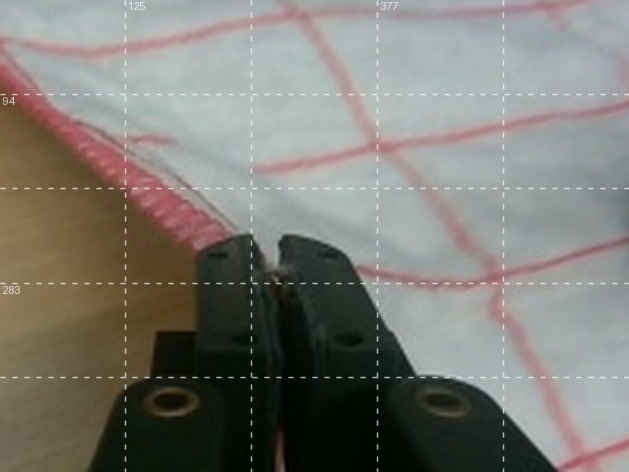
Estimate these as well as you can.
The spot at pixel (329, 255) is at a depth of 10.3 centimetres.
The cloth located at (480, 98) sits 20.8 centimetres from the camera.
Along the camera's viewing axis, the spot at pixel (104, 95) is 16.8 centimetres out.
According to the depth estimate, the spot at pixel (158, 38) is 18.5 centimetres from the camera.
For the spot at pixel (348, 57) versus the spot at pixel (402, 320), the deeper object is the spot at pixel (348, 57).
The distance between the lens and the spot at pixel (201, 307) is 8.6 centimetres.
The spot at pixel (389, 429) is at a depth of 7.1 centimetres.
